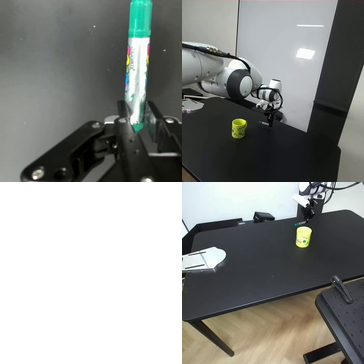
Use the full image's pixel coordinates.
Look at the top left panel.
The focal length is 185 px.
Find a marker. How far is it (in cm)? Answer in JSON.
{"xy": [138, 58], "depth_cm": 15.0}
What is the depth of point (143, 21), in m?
0.143
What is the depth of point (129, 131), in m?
0.111
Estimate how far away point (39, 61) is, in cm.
17.5
